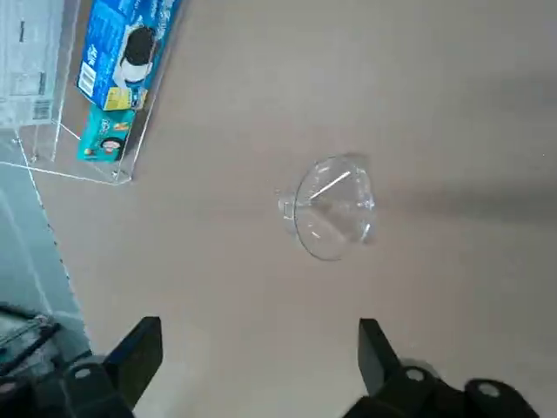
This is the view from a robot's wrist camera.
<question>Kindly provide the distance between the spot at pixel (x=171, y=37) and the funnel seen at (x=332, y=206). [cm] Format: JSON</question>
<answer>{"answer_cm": 29.9}</answer>
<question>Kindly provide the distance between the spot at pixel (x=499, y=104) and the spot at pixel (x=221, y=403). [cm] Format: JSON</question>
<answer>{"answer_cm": 65.3}</answer>
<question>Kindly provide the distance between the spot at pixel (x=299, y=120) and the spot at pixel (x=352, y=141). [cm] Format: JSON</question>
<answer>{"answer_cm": 6.8}</answer>
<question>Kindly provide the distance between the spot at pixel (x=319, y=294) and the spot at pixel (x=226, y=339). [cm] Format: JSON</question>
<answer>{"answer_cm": 20.7}</answer>
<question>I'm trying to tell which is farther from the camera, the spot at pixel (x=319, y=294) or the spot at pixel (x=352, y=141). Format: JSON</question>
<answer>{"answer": "spot at pixel (x=319, y=294)"}</answer>
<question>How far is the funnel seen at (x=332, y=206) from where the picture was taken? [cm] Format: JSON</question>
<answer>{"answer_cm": 42.0}</answer>
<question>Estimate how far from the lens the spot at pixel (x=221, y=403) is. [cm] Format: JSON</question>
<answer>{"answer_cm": 64.2}</answer>
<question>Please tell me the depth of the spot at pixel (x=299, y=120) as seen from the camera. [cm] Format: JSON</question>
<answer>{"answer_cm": 40.0}</answer>
